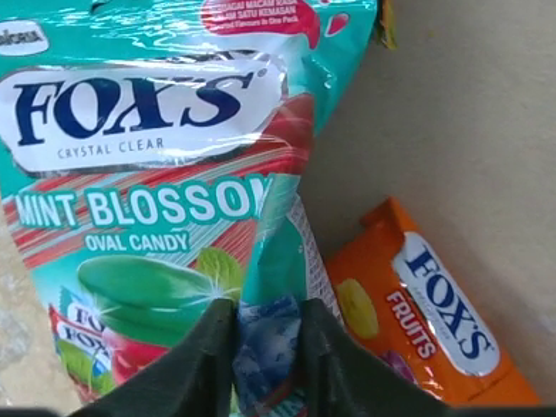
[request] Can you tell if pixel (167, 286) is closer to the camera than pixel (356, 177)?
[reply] Yep.
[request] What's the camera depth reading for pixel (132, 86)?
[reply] Around 14.3 centimeters.
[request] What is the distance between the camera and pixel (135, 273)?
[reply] Around 15.2 centimeters.
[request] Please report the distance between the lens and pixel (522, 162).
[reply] Around 16.4 centimeters.
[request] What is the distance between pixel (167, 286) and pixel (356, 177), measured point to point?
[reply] Around 7.1 centimeters.
